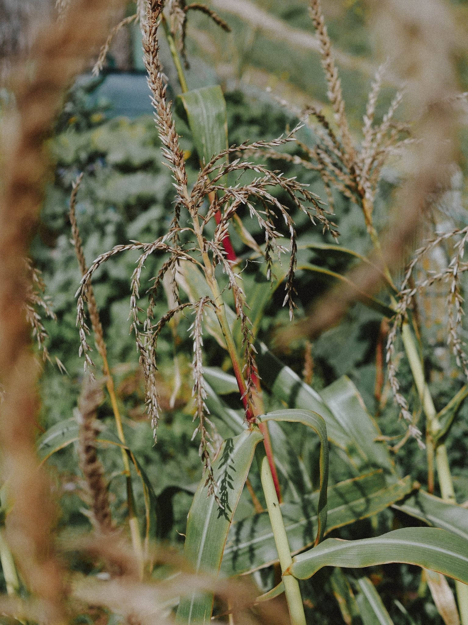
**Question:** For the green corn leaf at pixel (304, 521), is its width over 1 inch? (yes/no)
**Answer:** Yes

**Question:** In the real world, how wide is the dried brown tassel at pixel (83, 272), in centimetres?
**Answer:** About 1.6 centimetres

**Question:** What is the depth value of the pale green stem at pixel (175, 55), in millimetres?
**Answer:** About 700 millimetres

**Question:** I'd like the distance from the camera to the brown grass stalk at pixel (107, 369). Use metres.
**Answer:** About 0.649 metres

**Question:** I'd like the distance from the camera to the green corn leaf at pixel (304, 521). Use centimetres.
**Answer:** About 66.1 centimetres

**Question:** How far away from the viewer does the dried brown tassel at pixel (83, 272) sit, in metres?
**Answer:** About 0.626 metres

